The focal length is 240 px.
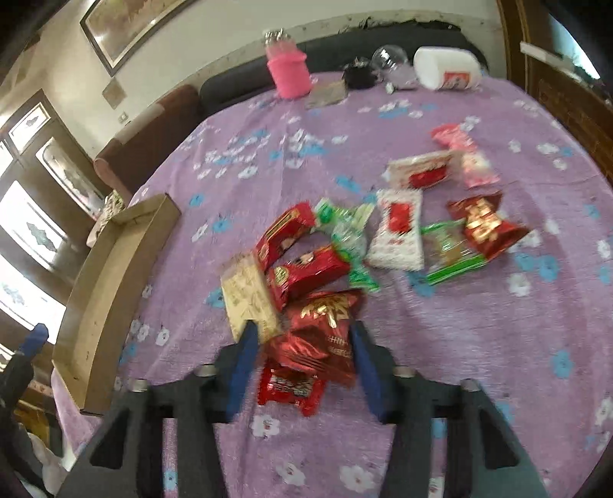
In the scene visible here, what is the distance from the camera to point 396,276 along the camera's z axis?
15.1cm

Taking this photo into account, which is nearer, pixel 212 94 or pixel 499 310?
pixel 499 310

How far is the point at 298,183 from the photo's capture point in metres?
0.237

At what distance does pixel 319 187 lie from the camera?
0.223 m

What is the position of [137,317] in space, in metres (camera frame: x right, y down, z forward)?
(-0.193, 0.061, 0.220)

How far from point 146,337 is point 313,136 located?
0.314 meters

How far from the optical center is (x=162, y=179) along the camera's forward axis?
1.339 feet

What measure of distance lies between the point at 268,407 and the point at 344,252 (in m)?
0.114

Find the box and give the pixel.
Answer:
(100,284)

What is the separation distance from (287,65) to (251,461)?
59.7 cm

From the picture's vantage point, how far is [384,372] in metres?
0.074

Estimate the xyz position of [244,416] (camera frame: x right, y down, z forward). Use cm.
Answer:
(-3.9, 10.3, 13.1)

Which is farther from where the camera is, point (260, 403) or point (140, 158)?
point (140, 158)

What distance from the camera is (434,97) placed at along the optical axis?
0.273 meters

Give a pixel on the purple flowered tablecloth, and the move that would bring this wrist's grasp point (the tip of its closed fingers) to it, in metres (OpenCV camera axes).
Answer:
(460, 345), offset (0.093, 0.012, -0.017)

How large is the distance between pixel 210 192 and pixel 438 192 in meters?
0.276

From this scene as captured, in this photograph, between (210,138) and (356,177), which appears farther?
(210,138)

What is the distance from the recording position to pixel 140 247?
0.233 meters

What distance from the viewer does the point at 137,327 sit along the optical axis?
21.1cm
